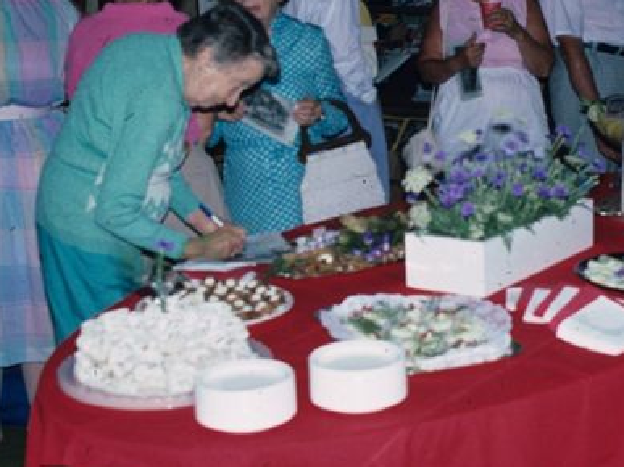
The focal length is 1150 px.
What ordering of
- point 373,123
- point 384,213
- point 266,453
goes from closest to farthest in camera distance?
point 266,453 < point 384,213 < point 373,123

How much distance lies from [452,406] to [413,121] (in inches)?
181

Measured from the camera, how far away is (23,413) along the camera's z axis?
4235 millimetres

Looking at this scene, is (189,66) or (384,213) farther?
(384,213)

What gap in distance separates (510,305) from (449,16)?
2.17 m

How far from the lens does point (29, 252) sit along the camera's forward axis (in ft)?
12.7

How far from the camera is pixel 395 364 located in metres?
2.06

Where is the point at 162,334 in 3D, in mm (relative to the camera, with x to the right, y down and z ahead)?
(-270, 181, 2156)

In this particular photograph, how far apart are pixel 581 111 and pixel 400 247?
7.16 ft

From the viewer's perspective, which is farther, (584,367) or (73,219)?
(73,219)

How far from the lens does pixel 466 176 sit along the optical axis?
262cm

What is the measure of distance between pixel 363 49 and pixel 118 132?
2233 millimetres

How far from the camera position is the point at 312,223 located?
3406 millimetres

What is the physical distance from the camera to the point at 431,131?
15.6 ft

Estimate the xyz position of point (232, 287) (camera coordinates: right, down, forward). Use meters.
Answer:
(-0.17, 0.12, 2.58)

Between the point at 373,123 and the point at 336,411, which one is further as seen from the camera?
the point at 373,123

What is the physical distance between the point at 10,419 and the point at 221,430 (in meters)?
2.45

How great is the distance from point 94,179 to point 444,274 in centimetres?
87

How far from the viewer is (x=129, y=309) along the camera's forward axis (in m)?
2.53

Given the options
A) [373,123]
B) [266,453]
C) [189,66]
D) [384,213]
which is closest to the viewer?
[266,453]

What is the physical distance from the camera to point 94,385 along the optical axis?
7.06 ft

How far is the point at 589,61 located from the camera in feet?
15.4

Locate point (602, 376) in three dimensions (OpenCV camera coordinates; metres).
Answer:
(0.55, 0.27, 2.17)
